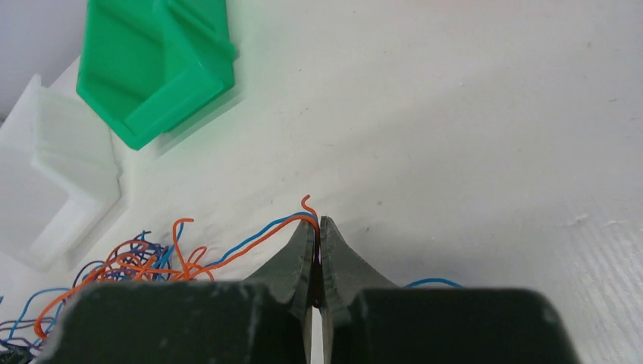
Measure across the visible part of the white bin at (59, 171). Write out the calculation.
Real size ≈ 18.0 cm
Edge pixels: (59, 93), (59, 257)
Apparent size = 257 - 93 = 164 px
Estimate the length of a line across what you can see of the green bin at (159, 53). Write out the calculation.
Real size ≈ 13.2 cm
Edge pixels: (78, 74), (233, 74)
Apparent size = 233 - 78 = 155 px
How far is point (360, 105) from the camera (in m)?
0.21
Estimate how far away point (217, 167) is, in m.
0.28
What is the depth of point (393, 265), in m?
0.17
